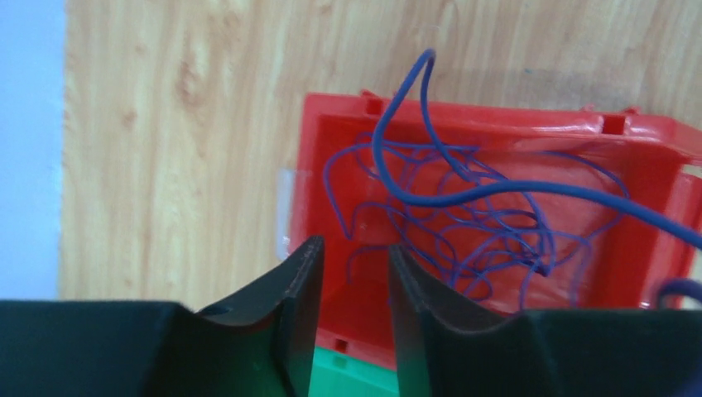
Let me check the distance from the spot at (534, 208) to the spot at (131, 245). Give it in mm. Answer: 329 mm.
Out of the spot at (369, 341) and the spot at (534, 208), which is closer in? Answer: The spot at (369, 341).
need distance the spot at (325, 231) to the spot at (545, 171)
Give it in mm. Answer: 127 mm.
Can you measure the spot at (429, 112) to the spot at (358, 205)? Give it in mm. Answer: 97 mm.
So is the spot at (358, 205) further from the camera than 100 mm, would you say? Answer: Yes.
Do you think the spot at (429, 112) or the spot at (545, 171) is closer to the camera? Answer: The spot at (429, 112).
